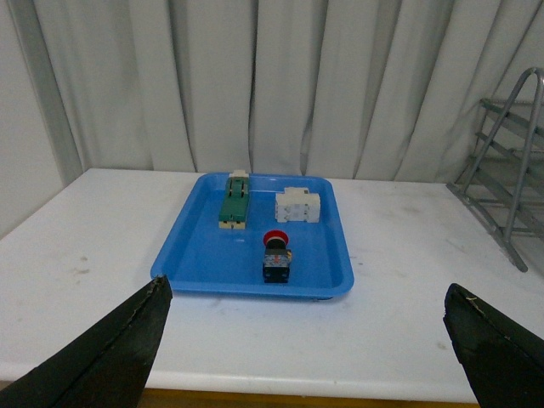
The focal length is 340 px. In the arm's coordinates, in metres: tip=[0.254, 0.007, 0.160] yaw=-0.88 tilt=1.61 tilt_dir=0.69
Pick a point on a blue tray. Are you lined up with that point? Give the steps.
Blue tray: pixel (195, 259)
Where the gripper would land if lowered vertically: below the picture
Gap right in the picture ≈ -0.113 m
Gap up in the picture ≈ 0.328 m
Picture right, in the arm's axes = (cos(yaw), sin(yaw)) = (cos(-0.88), sin(-0.88)) = (0.637, -0.771)
Picture up, in the arm's axes = (-sin(yaw), cos(yaw)) = (0.771, 0.637)
Move = gap right · picture right + gap up · picture up = -0.113 · (0.637, -0.771) + 0.328 · (0.771, 0.637) = (0.181, 0.296) m
New position = tip + move = (0.254, 0.007) + (0.181, 0.296) = (0.435, 0.303) m
Length of the move = √(0.181² + 0.296²) = 0.347 m
Lined up (within 0.02 m)? 0.347 ≥ 0.02, so no
